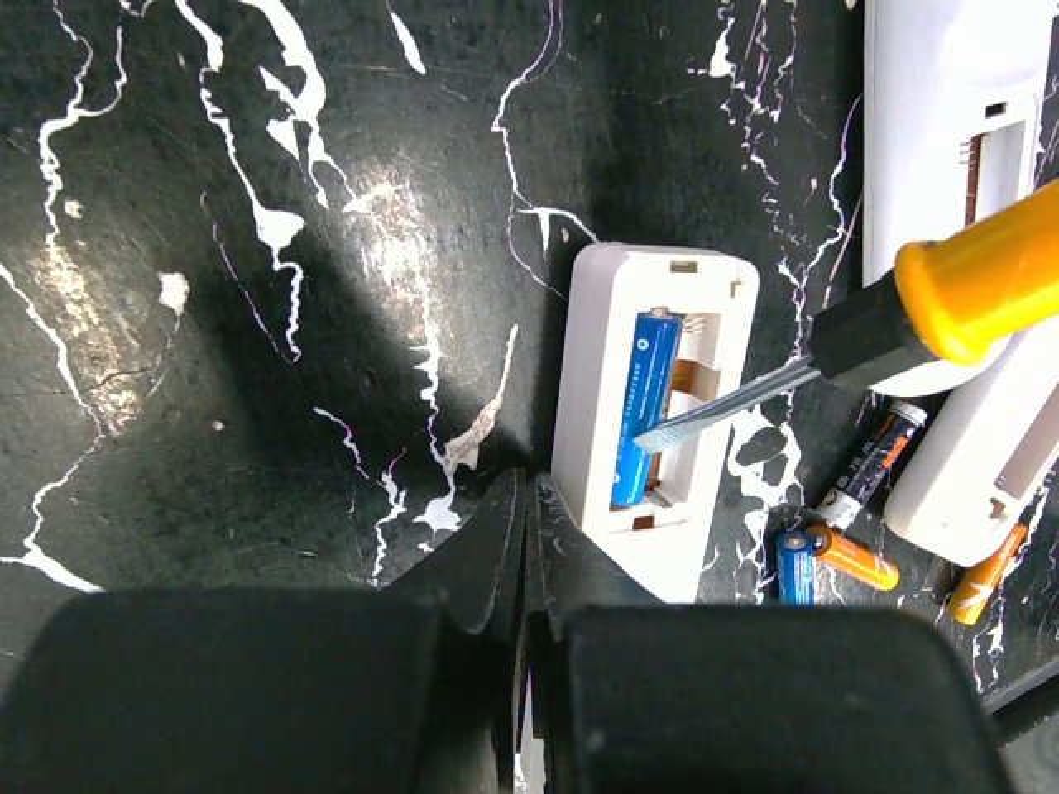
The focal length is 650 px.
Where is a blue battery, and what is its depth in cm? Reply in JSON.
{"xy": [656, 338], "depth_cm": 13.1}
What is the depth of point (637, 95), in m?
0.132
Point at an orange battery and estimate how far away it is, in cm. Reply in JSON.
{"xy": [968, 602], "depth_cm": 24.2}
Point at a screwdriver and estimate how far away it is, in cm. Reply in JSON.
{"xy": [957, 293], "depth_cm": 8.1}
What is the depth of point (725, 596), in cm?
19.7
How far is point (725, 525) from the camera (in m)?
0.186
